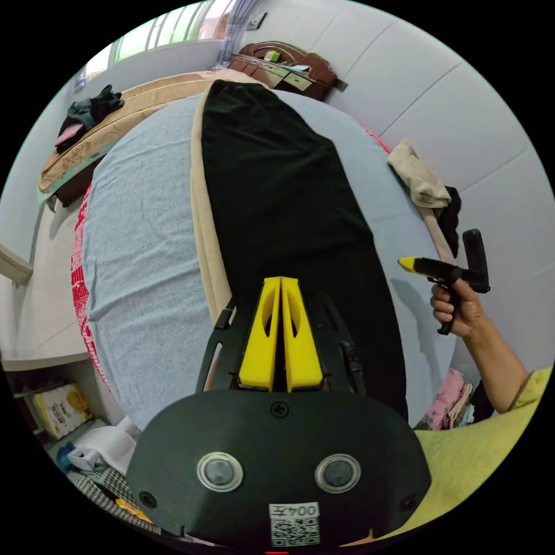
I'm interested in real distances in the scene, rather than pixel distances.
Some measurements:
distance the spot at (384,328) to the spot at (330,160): 40.1 centimetres.
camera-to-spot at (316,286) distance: 24.1 centimetres.
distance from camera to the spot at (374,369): 24.5 centimetres.
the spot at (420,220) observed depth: 47.3 centimetres.
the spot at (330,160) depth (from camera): 32.4 centimetres.
